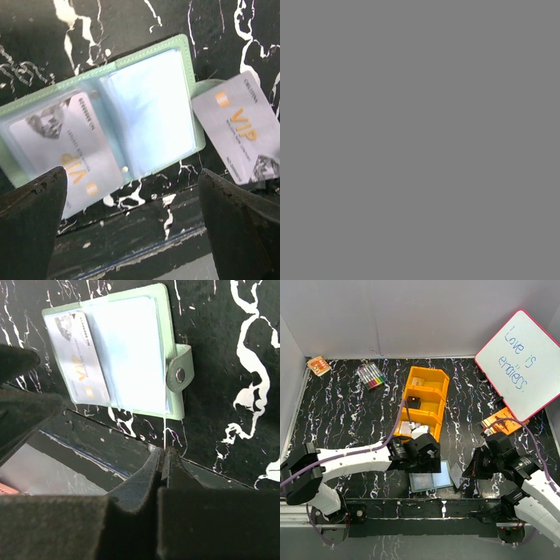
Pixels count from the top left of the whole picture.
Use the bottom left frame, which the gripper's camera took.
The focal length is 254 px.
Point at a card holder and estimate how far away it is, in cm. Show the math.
Location: (134, 355)
Edges: (108, 295), (134, 412)
Span in the image = sqrt((134 - 108)**2 + (412 - 295)**2) = 120 px
True span ~ 10.3 cm
Depth = focal length * true span / span in the image = 254 * 10.3 / 120 = 21.8 cm
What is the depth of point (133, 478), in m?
0.093
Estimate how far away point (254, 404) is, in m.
0.176
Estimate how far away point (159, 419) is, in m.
0.239
